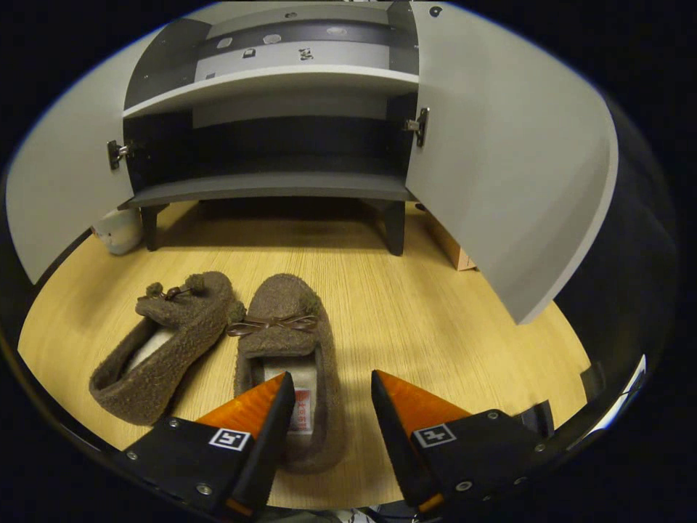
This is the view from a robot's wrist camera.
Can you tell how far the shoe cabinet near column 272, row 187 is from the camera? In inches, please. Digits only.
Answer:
12.4
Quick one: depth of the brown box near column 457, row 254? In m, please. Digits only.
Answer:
0.389
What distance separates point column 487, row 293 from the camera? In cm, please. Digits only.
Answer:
35.6
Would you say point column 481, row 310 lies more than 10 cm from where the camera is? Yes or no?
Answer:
yes
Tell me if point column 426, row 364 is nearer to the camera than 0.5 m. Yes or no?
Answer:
yes
